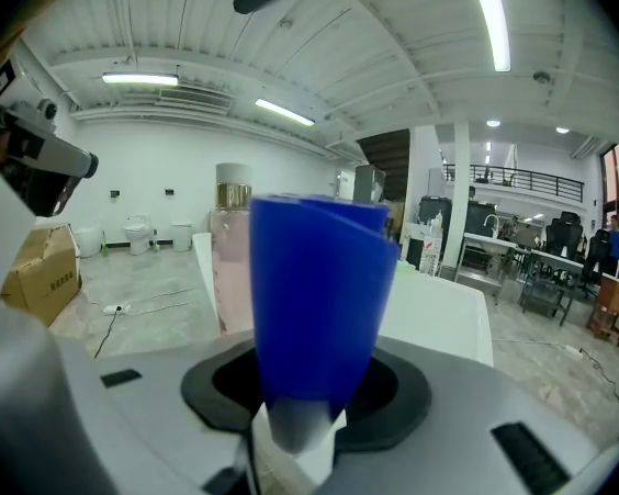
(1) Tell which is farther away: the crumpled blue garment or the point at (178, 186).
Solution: This image doesn't seem to have a crumpled blue garment in it.
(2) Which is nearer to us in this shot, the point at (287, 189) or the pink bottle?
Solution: the pink bottle
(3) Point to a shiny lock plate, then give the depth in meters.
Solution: There isn't a shiny lock plate in this view.
